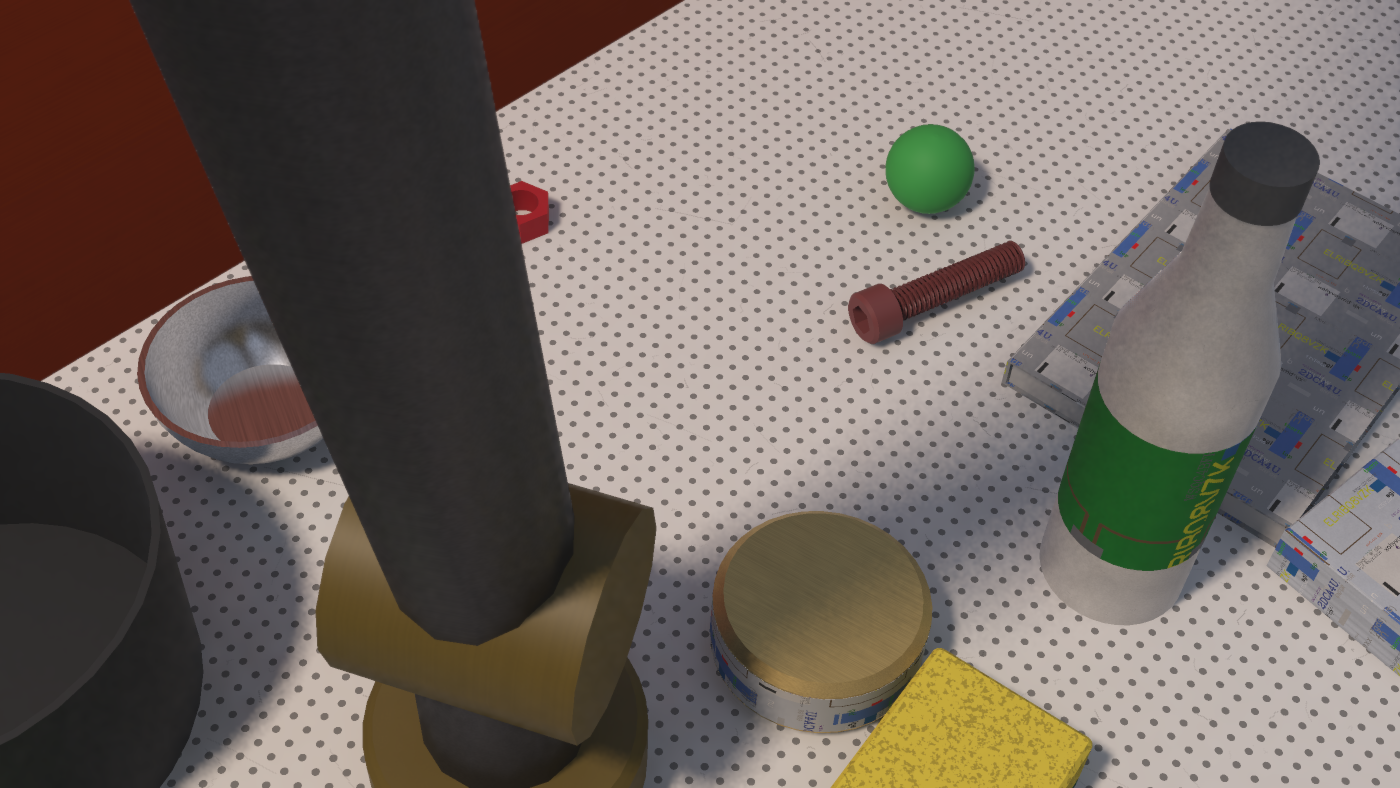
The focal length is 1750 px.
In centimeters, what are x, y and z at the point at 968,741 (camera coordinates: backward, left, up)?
(-63.7, -9.8, -12.7)

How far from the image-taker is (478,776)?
1.988ft

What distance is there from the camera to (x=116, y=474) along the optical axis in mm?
663

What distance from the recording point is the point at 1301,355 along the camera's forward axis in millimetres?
784

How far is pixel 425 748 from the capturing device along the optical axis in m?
0.624

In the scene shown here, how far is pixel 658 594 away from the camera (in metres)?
0.710

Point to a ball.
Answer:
(929, 168)

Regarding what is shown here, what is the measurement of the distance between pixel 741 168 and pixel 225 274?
0.835 feet

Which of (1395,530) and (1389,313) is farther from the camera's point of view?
(1389,313)

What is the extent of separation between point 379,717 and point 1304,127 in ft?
1.867

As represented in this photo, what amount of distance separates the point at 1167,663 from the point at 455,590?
13.09 inches

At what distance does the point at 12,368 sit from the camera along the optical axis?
1082mm

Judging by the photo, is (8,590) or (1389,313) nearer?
(8,590)

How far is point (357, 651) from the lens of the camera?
1.787ft

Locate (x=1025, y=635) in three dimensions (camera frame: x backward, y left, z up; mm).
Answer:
(-704, -131, -97)

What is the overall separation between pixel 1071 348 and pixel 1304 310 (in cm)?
11.4

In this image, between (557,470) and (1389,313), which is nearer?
(557,470)

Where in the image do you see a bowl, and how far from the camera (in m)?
(225, 378), 0.768 m

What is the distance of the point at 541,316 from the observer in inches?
31.63
